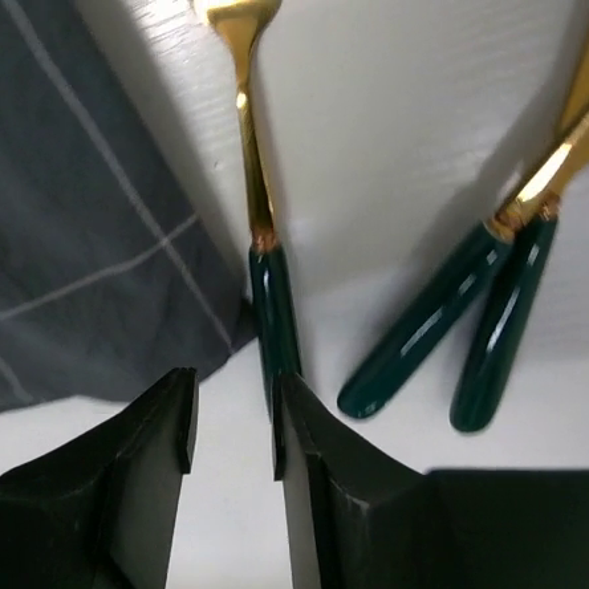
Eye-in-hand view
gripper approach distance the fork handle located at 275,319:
2.0 cm
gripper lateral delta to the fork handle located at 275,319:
1.2 cm right
